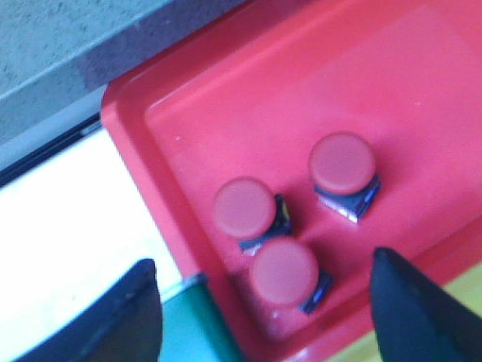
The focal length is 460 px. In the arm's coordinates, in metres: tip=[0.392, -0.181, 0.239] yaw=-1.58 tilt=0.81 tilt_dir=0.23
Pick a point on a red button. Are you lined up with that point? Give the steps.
Red button: at (341, 159)
Spot straight below the gripper: (343, 334)
Offset right in the picture: about 0.013 m
Offset up in the picture: about 0.089 m
Picture right, in the arm's axes = (cos(yaw), sin(yaw)) = (cos(-1.58), sin(-1.58)) = (-0.009, -1.000)
Picture up, in the arm's axes = (-sin(yaw), cos(yaw)) = (1.000, -0.009)
Move = offset right * picture right + offset up * picture up = 0.013 * (-0.009, -1.000) + 0.089 * (1.000, -0.009) = (0.089, -0.014) m
Goal = tip + move = (0.392, -0.181) + (0.089, -0.014) = (0.481, -0.195) m
Length of the move = sqrt(0.089^2 + (-0.014)^2) = 0.090 m
Lined up (within 0.02 m)? 0.090 >= 0.02, so no
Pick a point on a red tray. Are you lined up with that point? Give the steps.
Red tray: at (425, 50)
Spot straight below the gripper: (343, 334)
Offset right in the picture: about 0.080 m
Offset up in the picture: about 0.200 m
Picture right, in the arm's axes = (cos(yaw), sin(yaw)) = (cos(-1.58), sin(-1.58)) = (-0.009, -1.000)
Picture up, in the arm's axes = (-sin(yaw), cos(yaw)) = (1.000, -0.009)
Move = offset right * picture right + offset up * picture up = 0.080 * (-0.009, -1.000) + 0.200 * (1.000, -0.009) = (0.199, -0.082) m
Goal = tip + move = (0.392, -0.181) + (0.199, -0.082) = (0.591, -0.263) m
Length of the move = sqrt(0.199^2 + (-0.082)^2) = 0.215 m
Lined up (within 0.02 m)? 0.215 >= 0.02, so no
